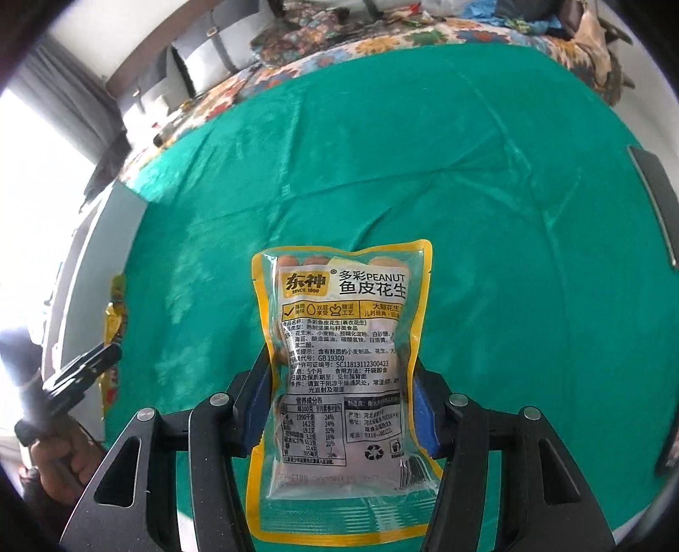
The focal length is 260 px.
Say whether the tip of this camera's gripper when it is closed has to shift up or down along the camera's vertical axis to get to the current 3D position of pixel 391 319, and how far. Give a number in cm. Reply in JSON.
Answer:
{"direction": "up", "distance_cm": 2.2}

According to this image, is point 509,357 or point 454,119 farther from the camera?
point 454,119

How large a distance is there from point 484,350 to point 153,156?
1.239 metres

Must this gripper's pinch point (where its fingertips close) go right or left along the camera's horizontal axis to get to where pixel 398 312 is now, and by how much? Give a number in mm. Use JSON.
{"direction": "right", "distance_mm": 23}

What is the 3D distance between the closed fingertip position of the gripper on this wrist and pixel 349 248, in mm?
97

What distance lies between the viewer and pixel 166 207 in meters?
0.372

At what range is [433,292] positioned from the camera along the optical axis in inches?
6.59

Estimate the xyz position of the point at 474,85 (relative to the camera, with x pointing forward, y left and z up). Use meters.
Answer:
(0.231, -0.178, 0.251)

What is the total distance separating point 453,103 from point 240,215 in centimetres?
27.8

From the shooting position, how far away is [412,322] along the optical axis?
0.328 ft

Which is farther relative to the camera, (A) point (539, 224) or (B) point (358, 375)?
(A) point (539, 224)

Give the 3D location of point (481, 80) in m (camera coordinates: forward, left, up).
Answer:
(0.231, -0.194, 0.267)

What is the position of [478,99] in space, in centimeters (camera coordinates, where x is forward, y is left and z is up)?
(21.9, -16.7, 21.4)

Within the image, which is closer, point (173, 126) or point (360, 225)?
point (360, 225)

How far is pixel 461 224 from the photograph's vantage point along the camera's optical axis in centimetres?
17.7

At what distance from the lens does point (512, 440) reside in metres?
0.057

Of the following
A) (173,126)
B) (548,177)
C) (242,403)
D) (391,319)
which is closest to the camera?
(242,403)

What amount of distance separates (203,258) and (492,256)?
28.3 cm

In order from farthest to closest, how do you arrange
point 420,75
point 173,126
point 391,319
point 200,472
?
point 173,126, point 420,75, point 391,319, point 200,472

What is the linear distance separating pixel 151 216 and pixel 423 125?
46.8cm

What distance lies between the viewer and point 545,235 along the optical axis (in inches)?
5.81

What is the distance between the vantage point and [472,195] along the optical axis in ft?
0.595

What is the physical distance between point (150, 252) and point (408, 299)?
40.7cm

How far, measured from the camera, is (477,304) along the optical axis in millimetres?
153

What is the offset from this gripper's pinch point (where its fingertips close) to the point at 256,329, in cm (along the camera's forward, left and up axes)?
(7.8, 6.7, -0.4)

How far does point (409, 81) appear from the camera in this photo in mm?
271

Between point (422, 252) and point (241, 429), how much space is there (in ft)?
0.327
